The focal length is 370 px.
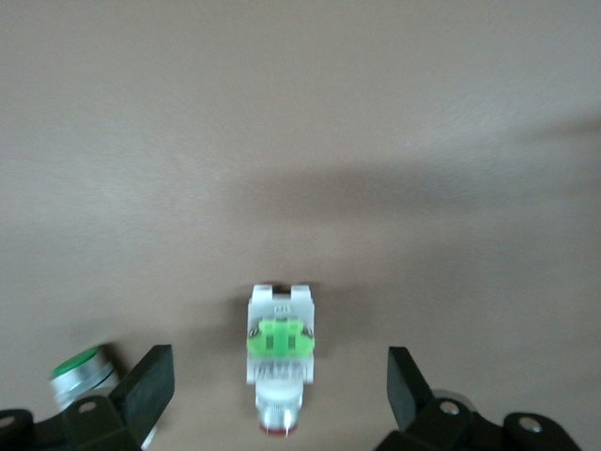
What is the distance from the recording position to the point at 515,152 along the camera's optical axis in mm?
221

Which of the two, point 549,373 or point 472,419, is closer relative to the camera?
point 472,419

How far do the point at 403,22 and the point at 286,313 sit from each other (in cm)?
17.8

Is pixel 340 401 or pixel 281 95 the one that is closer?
pixel 281 95

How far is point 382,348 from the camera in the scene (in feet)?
0.748

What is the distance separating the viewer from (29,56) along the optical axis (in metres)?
0.195

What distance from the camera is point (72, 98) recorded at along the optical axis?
199mm

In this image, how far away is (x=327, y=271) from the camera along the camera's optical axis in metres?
0.220

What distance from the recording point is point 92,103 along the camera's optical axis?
0.200m

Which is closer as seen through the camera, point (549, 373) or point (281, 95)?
point (281, 95)

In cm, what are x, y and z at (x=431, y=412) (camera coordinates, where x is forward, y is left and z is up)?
(10.3, -3.7, -5.3)

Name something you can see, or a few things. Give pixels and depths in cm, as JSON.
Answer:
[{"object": "green cap", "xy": [75, 364], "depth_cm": 19.4}, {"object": "red button", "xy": [277, 349], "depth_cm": 19.4}]

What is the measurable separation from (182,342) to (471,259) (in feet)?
0.606

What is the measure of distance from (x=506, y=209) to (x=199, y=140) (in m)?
0.190

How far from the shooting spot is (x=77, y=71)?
197mm

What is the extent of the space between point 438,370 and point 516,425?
14.4 centimetres

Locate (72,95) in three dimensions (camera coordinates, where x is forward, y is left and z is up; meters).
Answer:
(0.199, 0.127, 0.074)

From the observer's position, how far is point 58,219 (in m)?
0.205
